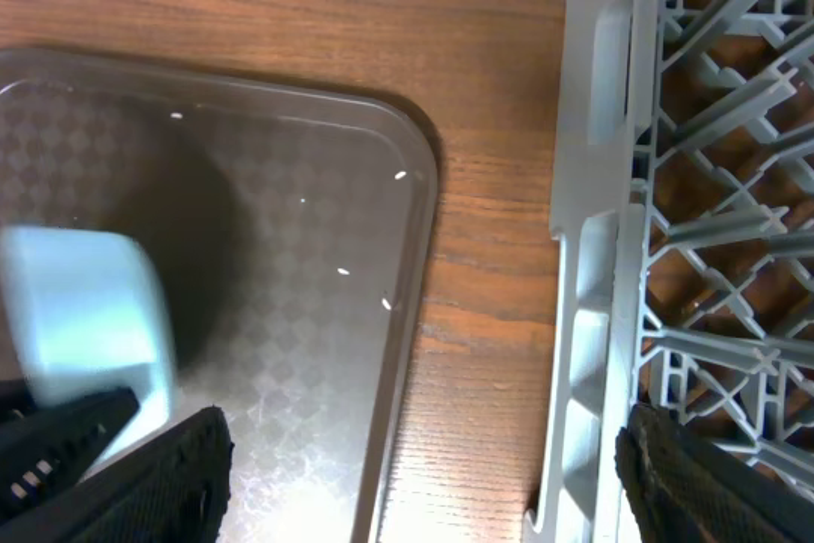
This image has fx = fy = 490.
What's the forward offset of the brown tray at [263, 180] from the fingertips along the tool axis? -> 20.9 centimetres.
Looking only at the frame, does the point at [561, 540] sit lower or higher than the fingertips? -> Lower.
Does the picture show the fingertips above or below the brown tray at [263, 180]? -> Below.
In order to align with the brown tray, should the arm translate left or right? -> Left.
